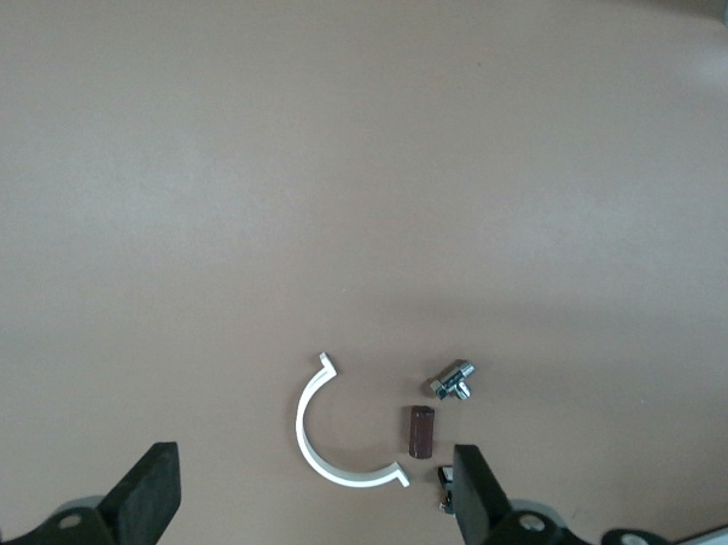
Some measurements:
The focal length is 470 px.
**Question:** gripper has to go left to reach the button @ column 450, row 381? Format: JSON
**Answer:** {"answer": false}

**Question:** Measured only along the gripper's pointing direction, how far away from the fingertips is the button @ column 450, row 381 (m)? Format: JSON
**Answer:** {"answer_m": 0.415}

